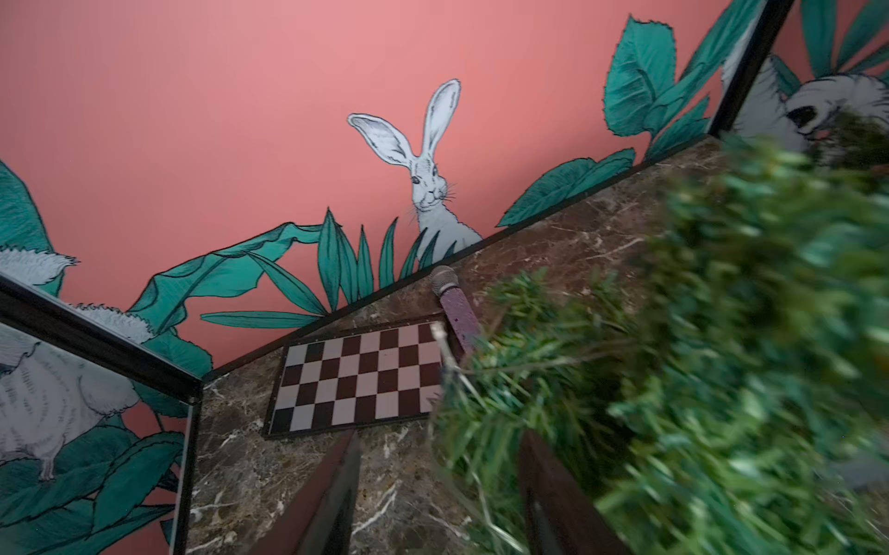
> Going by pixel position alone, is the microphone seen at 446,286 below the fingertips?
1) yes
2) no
2
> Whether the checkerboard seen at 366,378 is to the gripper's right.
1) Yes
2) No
2
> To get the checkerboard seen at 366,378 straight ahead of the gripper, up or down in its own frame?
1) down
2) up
1
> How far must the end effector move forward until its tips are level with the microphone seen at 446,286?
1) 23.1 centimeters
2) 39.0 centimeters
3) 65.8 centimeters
2
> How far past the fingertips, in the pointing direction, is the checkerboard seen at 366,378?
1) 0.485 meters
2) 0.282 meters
2
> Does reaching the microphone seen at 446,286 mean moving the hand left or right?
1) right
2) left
1
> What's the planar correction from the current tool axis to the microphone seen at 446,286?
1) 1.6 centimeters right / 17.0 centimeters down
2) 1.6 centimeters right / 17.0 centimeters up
1
